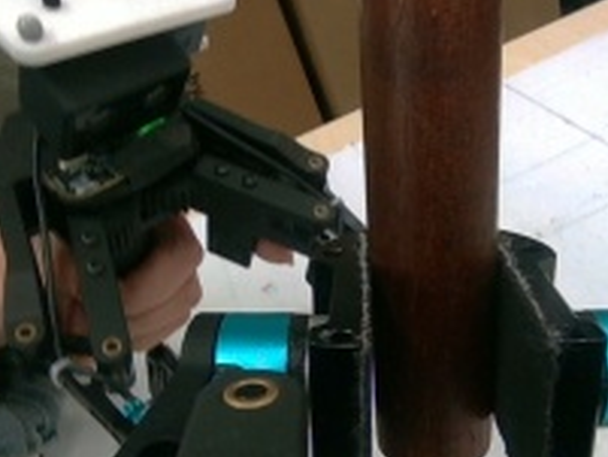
- Give the pixel coordinates of the dark reddish-brown wooden grip. Not visible? Then just say "can't see it".
= (424, 174)
